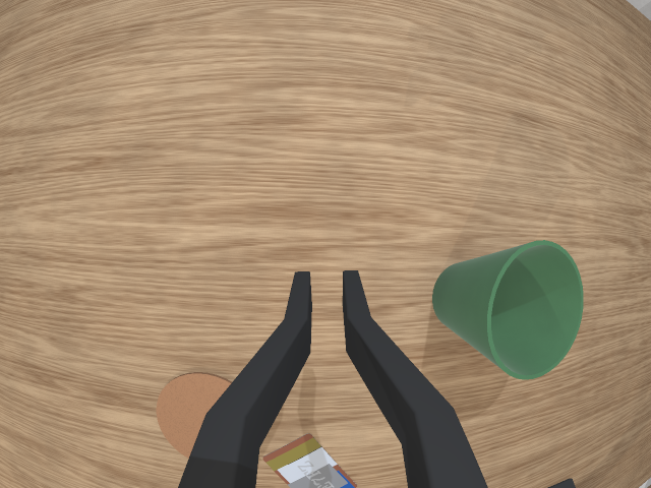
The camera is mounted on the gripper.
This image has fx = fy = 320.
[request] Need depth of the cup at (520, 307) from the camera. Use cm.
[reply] 22.7 centimetres.
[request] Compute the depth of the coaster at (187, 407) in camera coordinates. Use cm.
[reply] 23.8 centimetres.
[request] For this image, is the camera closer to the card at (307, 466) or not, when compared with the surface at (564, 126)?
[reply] Yes.
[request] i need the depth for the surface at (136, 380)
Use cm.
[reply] 23.8 centimetres.
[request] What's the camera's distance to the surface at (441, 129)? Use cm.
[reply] 27.7 centimetres.
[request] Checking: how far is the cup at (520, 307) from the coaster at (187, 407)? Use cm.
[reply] 29.9 centimetres.
